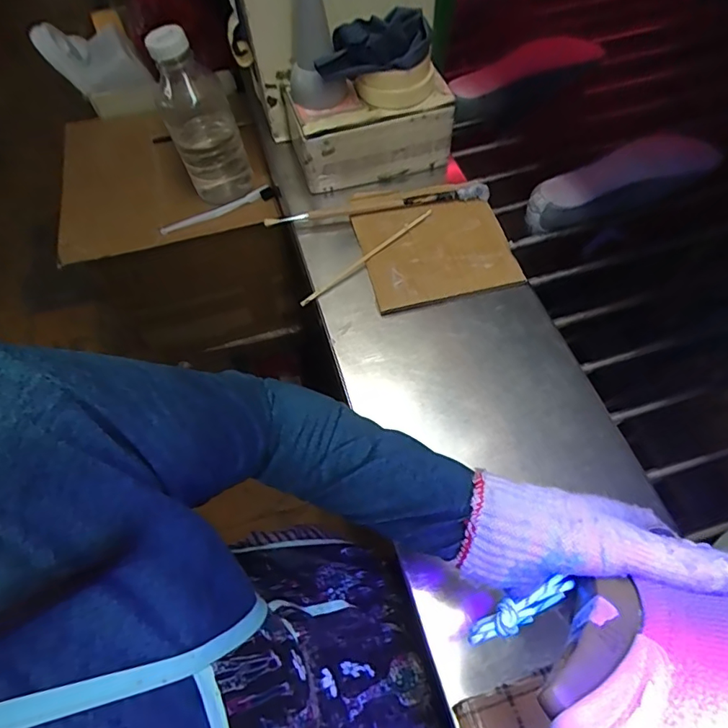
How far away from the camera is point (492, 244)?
0.58 metres

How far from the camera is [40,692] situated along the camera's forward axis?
0.480 ft

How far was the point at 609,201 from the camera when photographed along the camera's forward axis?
0.65 metres

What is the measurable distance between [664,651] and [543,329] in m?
0.35

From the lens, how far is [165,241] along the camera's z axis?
720mm

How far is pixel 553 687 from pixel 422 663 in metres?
0.25

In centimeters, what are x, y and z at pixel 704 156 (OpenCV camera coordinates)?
(44.2, -26.9, 65.1)

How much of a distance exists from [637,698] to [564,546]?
76 millimetres

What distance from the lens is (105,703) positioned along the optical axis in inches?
6.33

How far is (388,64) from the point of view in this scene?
567mm

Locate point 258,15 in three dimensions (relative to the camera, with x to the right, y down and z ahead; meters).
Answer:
(-0.128, -0.423, 0.609)

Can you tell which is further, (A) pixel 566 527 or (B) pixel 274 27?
(B) pixel 274 27

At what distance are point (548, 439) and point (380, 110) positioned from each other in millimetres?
421

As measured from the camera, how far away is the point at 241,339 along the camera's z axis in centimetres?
99.0

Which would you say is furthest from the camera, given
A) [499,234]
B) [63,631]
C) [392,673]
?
[499,234]

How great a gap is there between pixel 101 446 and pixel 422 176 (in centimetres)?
59.1

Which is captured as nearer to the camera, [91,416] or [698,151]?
[91,416]

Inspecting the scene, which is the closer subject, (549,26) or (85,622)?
(85,622)

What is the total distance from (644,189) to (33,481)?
721mm

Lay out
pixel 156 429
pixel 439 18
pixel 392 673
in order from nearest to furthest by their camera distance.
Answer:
pixel 156 429 → pixel 392 673 → pixel 439 18

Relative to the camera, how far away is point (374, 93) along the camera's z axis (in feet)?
1.96

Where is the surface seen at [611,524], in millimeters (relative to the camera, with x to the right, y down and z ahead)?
(138, 89, 279)

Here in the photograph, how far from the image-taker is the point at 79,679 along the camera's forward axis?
0.16 m
